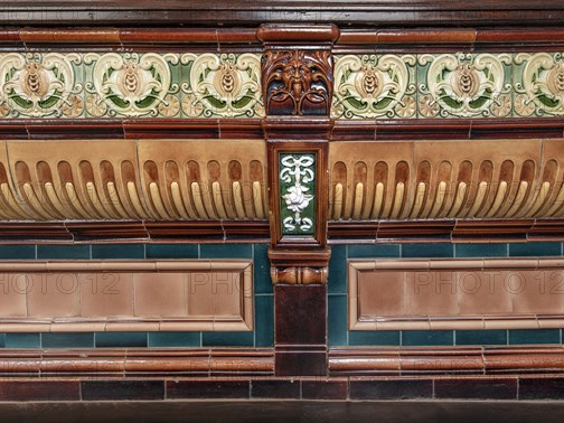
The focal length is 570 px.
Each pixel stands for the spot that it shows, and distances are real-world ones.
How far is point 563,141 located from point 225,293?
1339 mm

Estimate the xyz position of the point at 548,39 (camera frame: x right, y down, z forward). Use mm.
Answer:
(886, -570, 1862)

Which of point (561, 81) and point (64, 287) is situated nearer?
point (561, 81)

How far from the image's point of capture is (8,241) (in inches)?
88.2

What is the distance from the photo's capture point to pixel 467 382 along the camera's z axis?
2.14m

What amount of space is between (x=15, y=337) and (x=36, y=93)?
0.96 m

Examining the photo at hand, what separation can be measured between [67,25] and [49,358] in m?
1.23

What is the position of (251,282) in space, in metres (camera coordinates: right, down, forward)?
(-0.12, 0.27, 2.19)

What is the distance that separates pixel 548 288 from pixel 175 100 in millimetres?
1567

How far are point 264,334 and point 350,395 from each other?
0.40m

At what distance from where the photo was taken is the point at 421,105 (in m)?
1.92

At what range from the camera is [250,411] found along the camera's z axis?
208cm

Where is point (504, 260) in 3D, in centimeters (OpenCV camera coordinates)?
(85, 19, 216)

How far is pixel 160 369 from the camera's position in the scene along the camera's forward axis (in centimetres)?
218

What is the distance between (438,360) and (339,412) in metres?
0.42

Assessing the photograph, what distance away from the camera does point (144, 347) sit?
2.22 meters

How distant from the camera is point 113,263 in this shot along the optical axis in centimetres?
221

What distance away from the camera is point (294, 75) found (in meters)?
1.86

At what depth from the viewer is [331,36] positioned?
1841 mm
